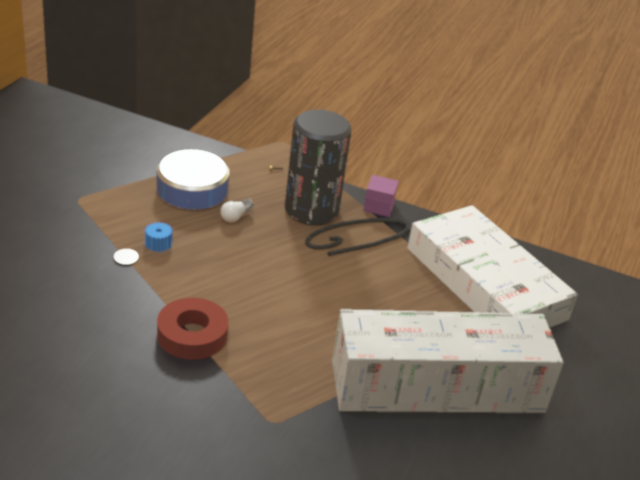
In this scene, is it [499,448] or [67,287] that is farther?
[67,287]

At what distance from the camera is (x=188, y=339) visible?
3.032 feet

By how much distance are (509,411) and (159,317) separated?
0.350 meters

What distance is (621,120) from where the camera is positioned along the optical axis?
3203 millimetres

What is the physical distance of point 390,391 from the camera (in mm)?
887

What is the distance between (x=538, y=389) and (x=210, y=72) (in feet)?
6.933

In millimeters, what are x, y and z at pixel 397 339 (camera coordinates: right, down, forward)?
(71, 91, 884)

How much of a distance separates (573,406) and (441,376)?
0.151 m

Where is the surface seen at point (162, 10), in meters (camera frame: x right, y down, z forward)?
(-0.402, -0.586, 2.457)

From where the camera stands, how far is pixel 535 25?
3.766m

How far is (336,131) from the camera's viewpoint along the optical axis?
3.502 ft

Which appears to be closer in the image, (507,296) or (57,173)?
(507,296)

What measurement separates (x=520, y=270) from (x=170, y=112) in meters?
1.807

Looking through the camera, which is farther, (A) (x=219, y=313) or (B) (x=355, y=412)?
(A) (x=219, y=313)

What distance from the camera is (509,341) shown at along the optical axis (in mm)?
899

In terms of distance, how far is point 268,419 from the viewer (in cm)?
87.9

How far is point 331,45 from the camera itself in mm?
3417

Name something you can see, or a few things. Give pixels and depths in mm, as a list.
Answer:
- can (317, 166): 1076 mm
- gear (158, 237): 1047 mm
